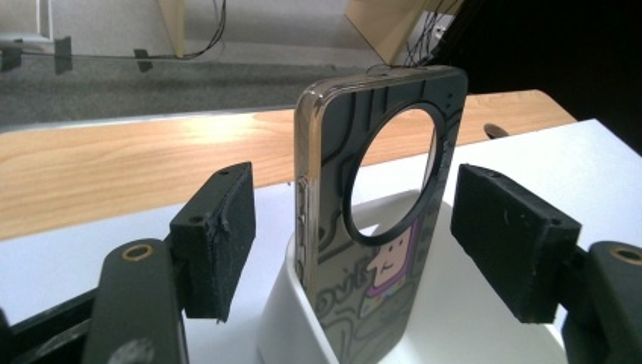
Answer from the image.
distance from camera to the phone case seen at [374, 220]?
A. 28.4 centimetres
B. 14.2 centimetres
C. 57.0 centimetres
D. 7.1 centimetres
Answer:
B. 14.2 centimetres
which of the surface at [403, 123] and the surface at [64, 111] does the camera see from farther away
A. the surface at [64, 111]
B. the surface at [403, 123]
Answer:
A. the surface at [64, 111]
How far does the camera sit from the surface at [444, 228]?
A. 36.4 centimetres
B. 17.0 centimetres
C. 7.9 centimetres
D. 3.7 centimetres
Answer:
B. 17.0 centimetres
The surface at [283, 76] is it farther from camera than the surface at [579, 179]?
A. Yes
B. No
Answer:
A. Yes
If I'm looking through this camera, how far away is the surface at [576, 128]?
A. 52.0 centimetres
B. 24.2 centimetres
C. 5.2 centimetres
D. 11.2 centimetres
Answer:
A. 52.0 centimetres
